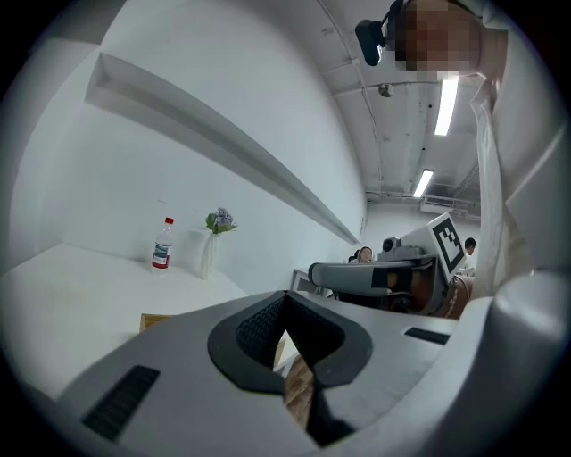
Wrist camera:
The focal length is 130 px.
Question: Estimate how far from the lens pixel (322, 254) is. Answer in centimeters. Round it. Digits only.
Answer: 190

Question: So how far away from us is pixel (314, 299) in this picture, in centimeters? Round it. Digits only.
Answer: 9

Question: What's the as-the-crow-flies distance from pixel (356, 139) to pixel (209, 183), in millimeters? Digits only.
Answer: 2699

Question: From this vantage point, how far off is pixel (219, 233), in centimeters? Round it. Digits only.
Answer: 56

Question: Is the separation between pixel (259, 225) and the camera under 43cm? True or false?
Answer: False

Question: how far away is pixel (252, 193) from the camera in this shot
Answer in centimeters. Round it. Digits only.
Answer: 86

